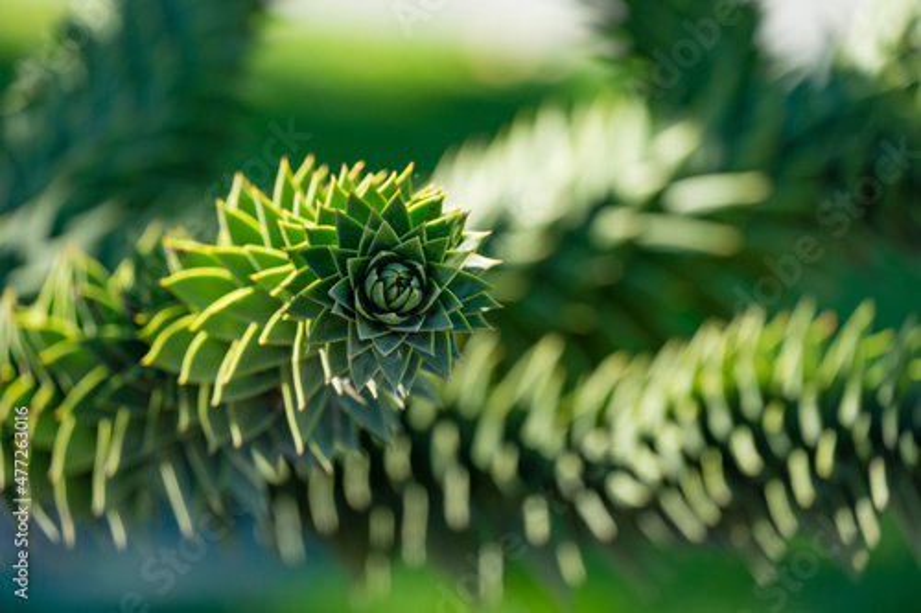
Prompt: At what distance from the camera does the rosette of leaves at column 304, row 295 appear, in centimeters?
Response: 46.7 centimeters

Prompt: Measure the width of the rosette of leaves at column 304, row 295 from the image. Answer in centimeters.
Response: 9.1 centimeters

